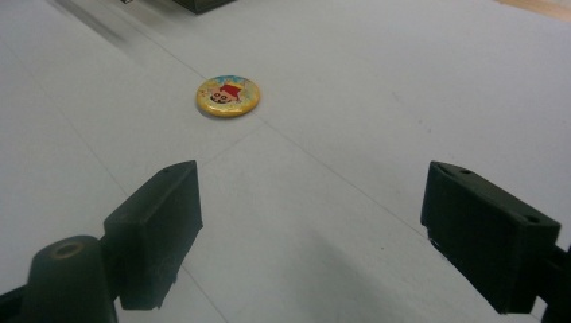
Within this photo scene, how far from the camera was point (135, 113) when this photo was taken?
0.199m

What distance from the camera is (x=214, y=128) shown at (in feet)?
0.628

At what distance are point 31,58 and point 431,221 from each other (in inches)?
12.22

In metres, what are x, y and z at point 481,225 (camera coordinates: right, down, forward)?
(0.049, 0.016, 0.073)

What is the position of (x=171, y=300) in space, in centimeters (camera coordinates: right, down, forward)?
(-5.0, 6.2, 12.9)

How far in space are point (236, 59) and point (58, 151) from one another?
0.139 m

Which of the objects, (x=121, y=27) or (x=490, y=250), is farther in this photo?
(x=121, y=27)

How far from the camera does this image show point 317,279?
0.136 metres

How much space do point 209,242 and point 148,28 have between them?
22.1 cm

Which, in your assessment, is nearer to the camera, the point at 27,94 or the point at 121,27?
the point at 27,94

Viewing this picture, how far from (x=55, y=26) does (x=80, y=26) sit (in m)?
0.022

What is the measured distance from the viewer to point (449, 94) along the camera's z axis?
215 mm

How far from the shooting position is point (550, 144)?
0.614 feet

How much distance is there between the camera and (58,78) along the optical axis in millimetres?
223

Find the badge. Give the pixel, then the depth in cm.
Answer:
(228,96), 20.1 cm

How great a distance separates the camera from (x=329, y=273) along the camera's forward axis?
0.137m

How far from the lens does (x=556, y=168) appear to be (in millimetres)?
176

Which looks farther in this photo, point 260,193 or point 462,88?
point 462,88
